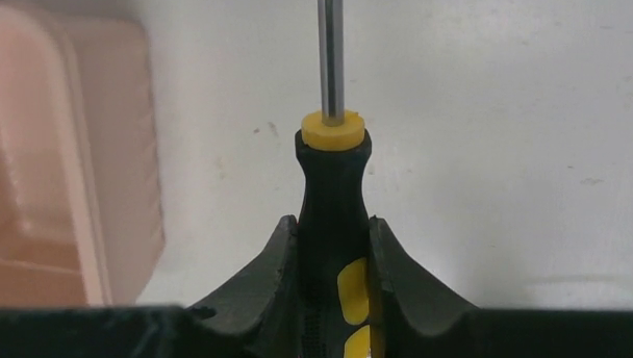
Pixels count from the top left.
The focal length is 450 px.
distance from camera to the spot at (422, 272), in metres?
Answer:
0.093 metres
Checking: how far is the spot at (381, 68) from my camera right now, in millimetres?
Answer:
379 millimetres
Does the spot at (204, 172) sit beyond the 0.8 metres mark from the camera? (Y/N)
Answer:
N
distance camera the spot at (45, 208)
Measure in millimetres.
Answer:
493 millimetres
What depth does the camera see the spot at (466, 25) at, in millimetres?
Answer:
355 millimetres
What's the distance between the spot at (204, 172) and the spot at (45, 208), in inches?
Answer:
7.4 inches
